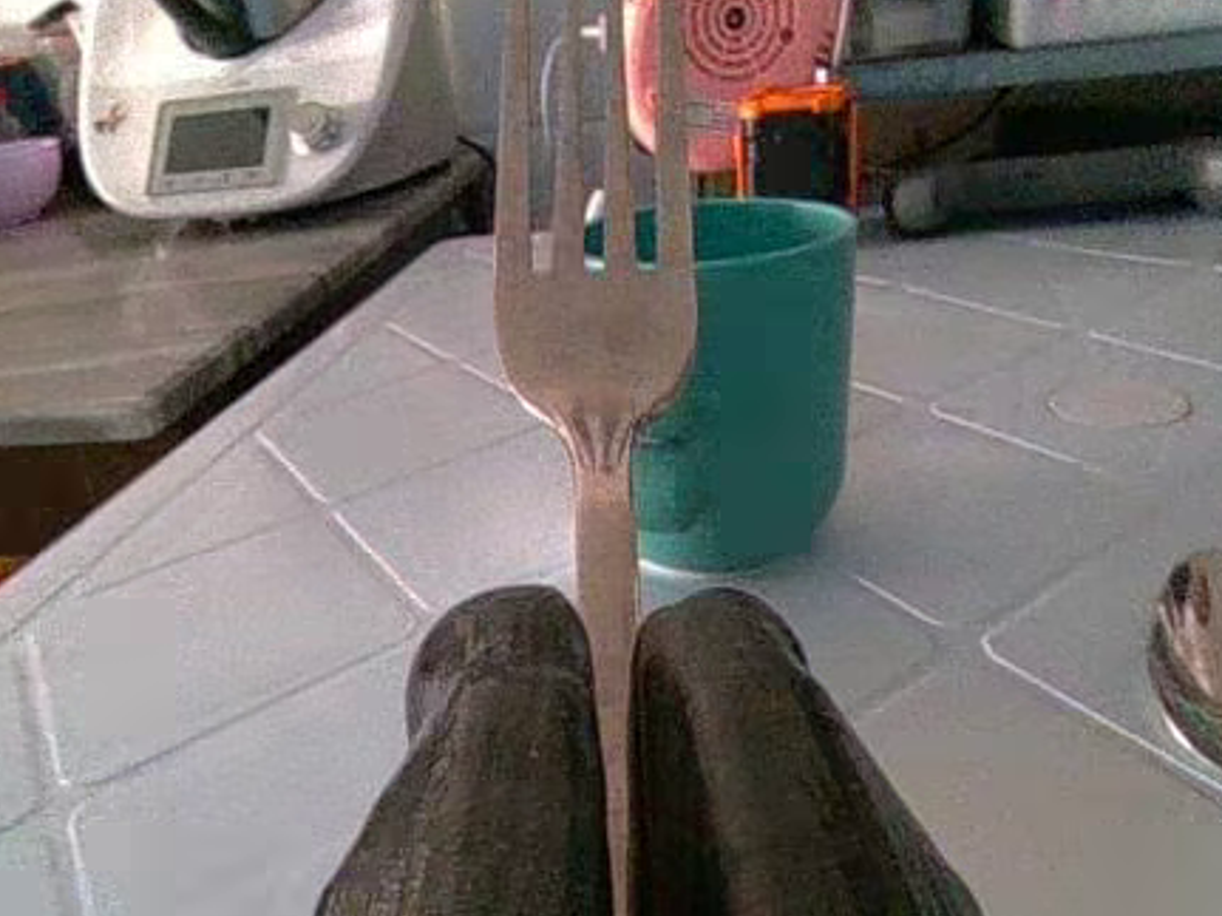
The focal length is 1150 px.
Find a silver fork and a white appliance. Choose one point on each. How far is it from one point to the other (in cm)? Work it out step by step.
Silver fork: pixel (599, 344), depth ≈ 12.7 cm
White appliance: pixel (327, 114), depth ≈ 83.0 cm
Offset in the image plane ≈ 35.0 cm
Depth offset = 83.0 - 12.7 = 70.3 cm
Total distance = √(offset in the image plane² + depth offset²) = √(35.0² + 70.3²) = 78.5 cm
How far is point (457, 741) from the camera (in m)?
0.07
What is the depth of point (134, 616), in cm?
34.2
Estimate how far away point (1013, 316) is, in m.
0.49
